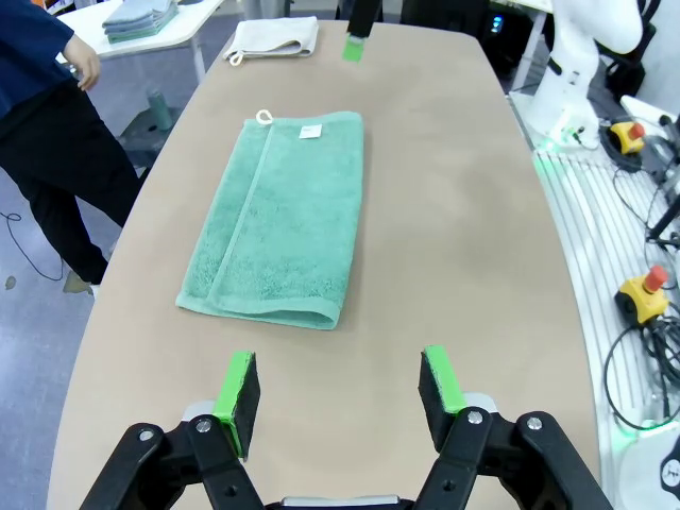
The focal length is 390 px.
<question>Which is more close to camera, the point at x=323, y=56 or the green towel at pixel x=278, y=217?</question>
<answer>The green towel at pixel x=278, y=217.</answer>
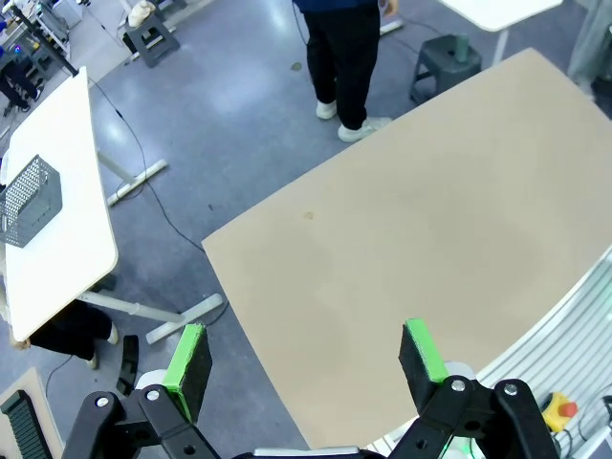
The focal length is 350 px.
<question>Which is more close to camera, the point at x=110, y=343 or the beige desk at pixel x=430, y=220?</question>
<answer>The beige desk at pixel x=430, y=220.</answer>
